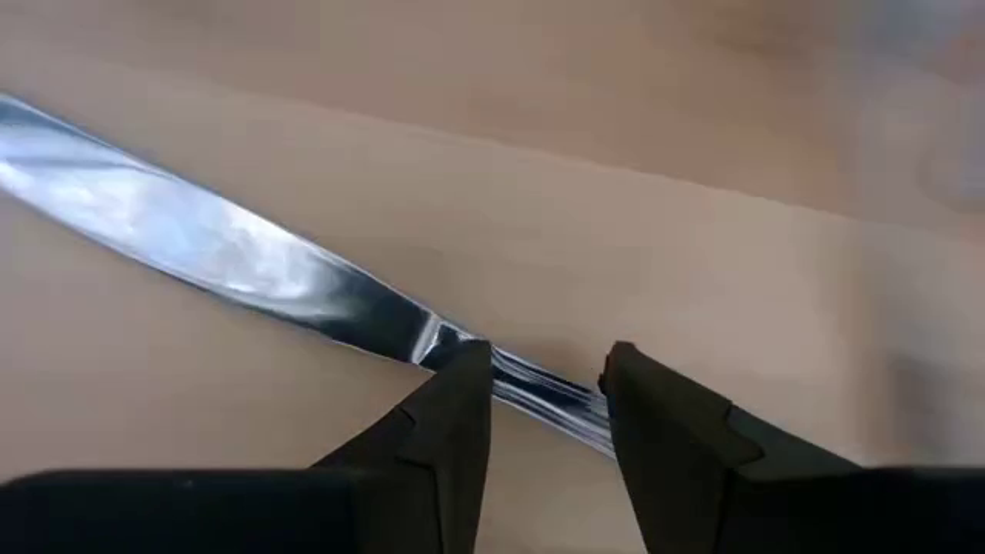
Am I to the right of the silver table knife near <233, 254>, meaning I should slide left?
yes
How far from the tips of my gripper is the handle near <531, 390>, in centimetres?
0.5 centimetres
